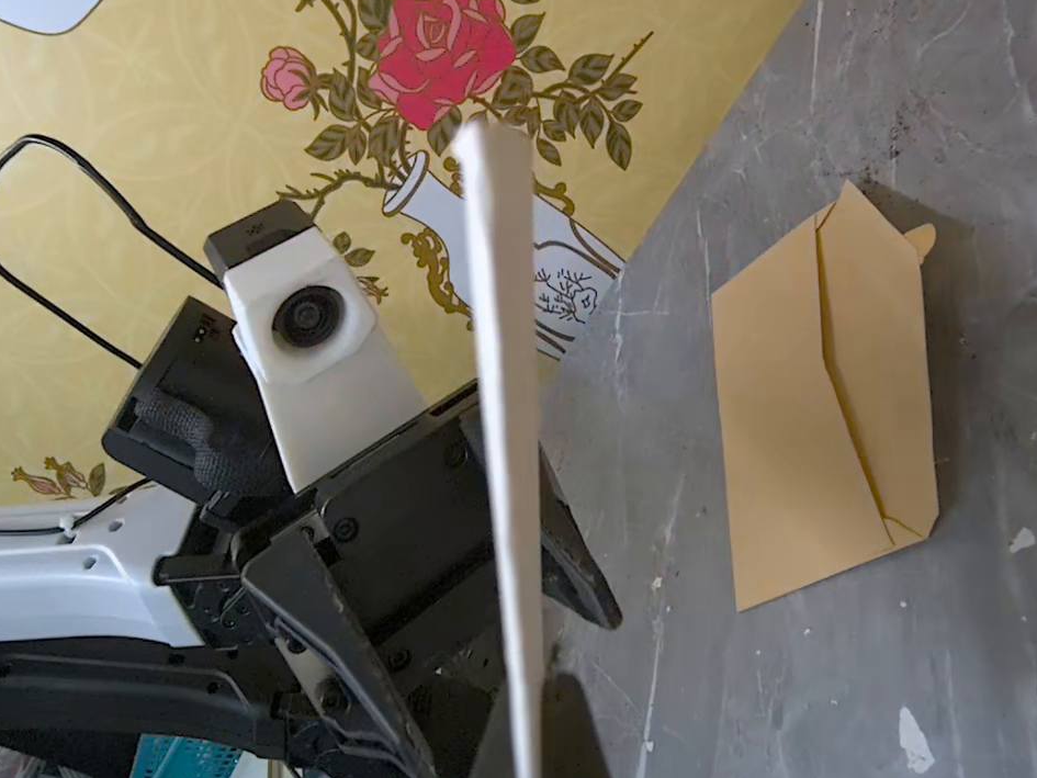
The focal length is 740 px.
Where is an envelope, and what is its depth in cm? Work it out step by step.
Location: (821, 319)
Edge pixels: (821, 210), (828, 576)
Apparent size = √((828 − 821)² + (576 − 210)²) = 366 px
Physical size ≈ 21.3 cm
Distance from the camera = focal length × physical size ÷ apparent size = 740 × 21.3 ÷ 366 = 43.1 cm
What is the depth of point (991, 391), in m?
0.33
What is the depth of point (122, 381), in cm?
66.1
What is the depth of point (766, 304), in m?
0.47
